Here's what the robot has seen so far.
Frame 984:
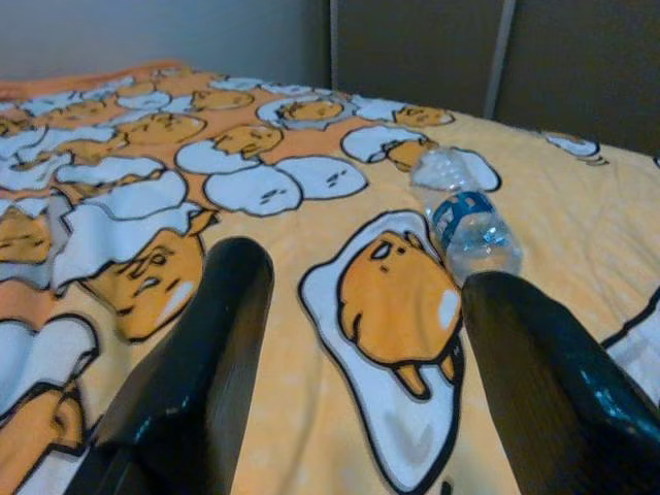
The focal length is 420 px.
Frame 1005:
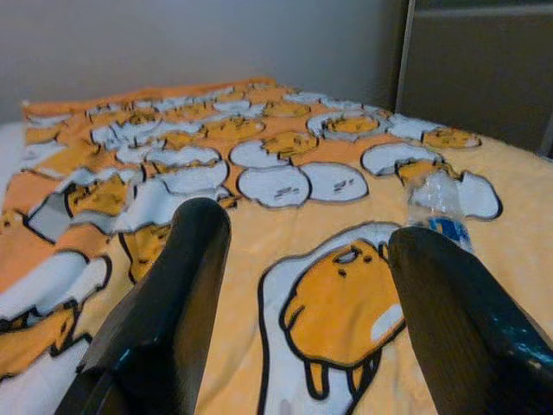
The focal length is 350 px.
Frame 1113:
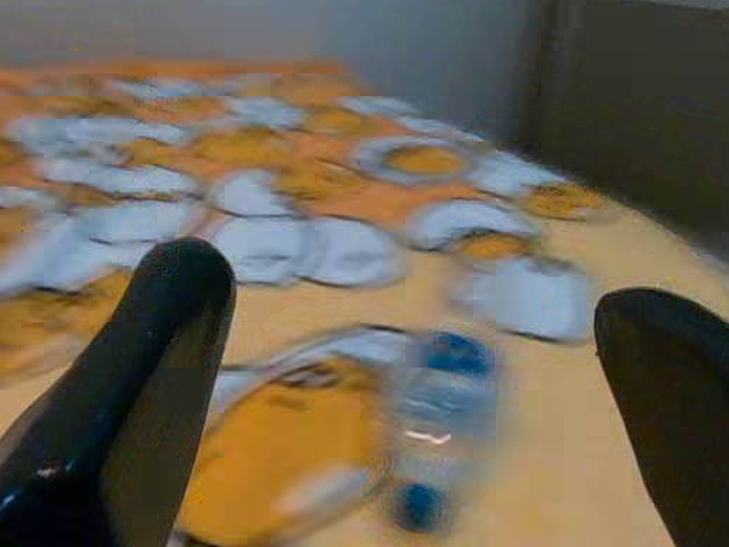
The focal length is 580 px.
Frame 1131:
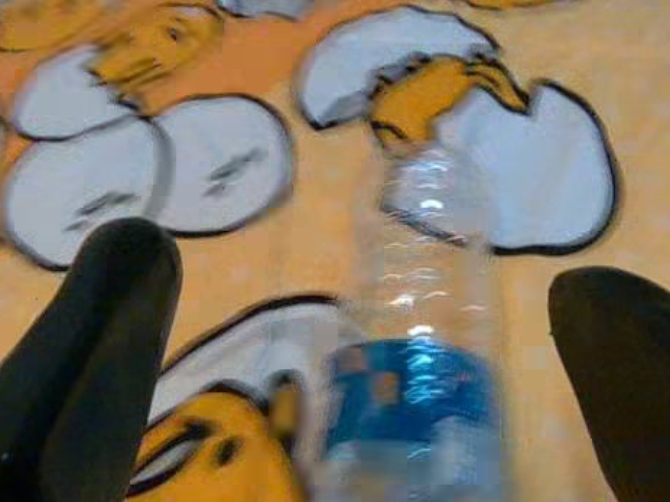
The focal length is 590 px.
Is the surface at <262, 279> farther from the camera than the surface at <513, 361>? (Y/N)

Y

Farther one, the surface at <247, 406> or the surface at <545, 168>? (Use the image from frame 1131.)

the surface at <545, 168>

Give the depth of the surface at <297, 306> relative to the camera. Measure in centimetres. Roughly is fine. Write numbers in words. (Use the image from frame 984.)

thirty-three centimetres

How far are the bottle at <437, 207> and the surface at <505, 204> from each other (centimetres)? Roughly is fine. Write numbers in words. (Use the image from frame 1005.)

nine centimetres

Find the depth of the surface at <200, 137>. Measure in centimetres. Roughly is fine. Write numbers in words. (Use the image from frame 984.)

sixty-eight centimetres

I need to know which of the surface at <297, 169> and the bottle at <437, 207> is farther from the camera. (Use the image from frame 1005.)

the surface at <297, 169>

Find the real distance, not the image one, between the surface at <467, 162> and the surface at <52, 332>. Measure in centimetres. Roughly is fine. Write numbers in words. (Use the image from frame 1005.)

fifty-nine centimetres

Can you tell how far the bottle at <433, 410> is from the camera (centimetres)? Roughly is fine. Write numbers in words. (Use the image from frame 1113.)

thirty-four centimetres

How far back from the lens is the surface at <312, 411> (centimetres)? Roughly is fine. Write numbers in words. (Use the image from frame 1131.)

twenty-three centimetres

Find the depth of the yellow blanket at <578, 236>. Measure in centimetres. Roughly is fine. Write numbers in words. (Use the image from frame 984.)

forty-two centimetres

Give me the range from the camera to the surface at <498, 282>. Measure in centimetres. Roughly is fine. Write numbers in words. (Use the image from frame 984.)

nine centimetres

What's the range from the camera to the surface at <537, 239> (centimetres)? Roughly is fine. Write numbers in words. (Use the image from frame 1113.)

fifty-eight centimetres

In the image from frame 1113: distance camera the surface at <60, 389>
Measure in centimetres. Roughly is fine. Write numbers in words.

six centimetres

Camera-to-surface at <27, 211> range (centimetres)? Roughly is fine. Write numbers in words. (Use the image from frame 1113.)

fifty-nine centimetres

